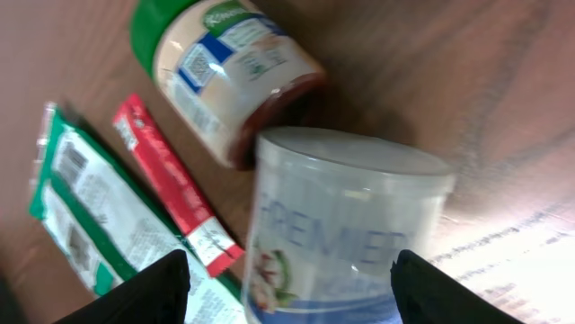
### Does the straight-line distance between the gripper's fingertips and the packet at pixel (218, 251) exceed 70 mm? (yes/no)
Yes

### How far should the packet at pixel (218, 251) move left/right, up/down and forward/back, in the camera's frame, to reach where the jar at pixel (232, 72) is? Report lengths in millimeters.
28 mm to the right / 97 mm up / 92 mm back

